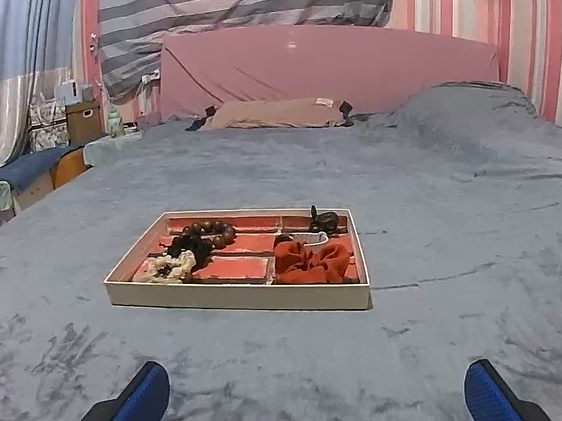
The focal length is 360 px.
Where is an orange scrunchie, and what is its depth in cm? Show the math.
Position in the image: (299, 265)
Endpoints: (275, 262), (349, 262)
Apparent size = 349 - 275 = 74 px
Actual size ≈ 9.2 cm
Depth = focal length × actual size / apparent size = 360 × 9.2 / 74 = 44.8 cm
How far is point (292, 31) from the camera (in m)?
1.70
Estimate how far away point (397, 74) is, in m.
1.76
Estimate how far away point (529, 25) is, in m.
1.34
